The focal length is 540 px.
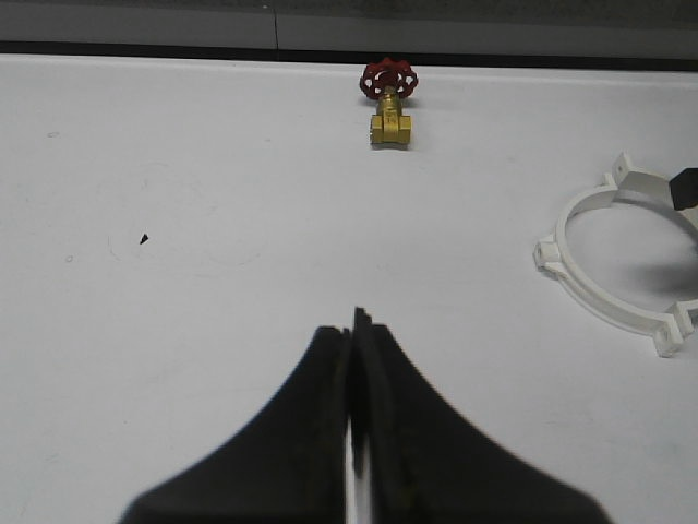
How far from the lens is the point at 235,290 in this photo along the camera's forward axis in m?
0.375

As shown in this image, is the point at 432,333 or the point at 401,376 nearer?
the point at 401,376

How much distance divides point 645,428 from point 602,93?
33.7cm

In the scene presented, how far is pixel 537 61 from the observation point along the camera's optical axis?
0.558m

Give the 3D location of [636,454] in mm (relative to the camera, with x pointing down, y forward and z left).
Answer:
(126, 318, -168)

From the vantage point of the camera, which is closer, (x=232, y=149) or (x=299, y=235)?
(x=299, y=235)

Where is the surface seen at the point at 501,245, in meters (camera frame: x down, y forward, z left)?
(0.004, 0.412, -0.116)

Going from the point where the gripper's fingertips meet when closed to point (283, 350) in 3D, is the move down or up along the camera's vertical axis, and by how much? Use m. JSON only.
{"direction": "down", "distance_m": 0.039}

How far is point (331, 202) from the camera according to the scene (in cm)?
43.0

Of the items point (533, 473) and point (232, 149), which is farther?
point (232, 149)

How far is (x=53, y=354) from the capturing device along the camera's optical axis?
340 millimetres

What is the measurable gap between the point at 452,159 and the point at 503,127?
7.0 centimetres

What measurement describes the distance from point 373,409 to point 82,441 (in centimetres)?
29.1

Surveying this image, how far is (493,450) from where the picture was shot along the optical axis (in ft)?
0.218

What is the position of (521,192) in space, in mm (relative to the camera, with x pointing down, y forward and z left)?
(-39, 447, -143)

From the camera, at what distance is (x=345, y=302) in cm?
37.4

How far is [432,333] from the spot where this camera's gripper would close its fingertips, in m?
0.253

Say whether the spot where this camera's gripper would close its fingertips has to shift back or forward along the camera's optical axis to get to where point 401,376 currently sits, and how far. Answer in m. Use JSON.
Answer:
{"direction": "back", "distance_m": 0.027}

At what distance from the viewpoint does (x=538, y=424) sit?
0.327m

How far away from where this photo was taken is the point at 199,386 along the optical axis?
0.332 metres

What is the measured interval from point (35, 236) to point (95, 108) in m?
0.143

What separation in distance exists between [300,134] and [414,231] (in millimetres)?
142

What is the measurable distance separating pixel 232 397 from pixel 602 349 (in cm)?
24.2

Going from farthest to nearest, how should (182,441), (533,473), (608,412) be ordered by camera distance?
(608,412)
(182,441)
(533,473)

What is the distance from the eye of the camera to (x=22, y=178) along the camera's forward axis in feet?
1.404

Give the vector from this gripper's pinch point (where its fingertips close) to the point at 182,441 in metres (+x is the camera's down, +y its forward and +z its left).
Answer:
(0.083, 0.195, 0.096)

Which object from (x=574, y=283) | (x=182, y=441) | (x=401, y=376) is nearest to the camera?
(x=401, y=376)
